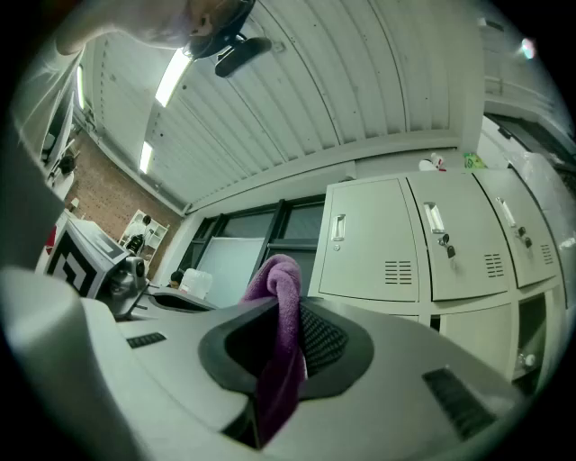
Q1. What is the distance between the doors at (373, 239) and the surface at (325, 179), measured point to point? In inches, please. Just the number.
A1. 49.2

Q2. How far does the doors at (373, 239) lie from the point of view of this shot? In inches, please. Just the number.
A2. 14.0

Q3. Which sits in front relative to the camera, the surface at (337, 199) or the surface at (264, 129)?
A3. surface at (337, 199)

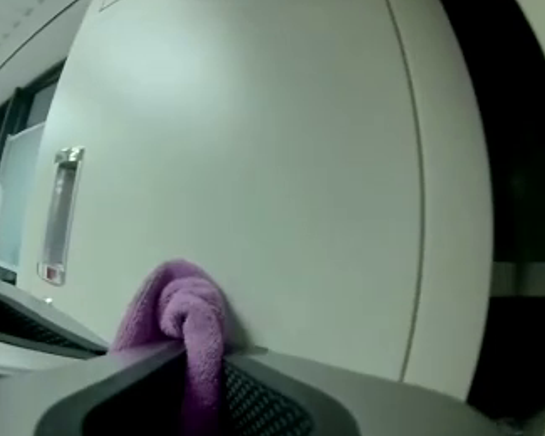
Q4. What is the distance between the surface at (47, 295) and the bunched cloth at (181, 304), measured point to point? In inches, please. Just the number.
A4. 5.5

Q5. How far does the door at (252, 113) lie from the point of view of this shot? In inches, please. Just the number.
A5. 4.8

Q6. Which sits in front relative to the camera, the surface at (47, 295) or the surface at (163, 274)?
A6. surface at (163, 274)

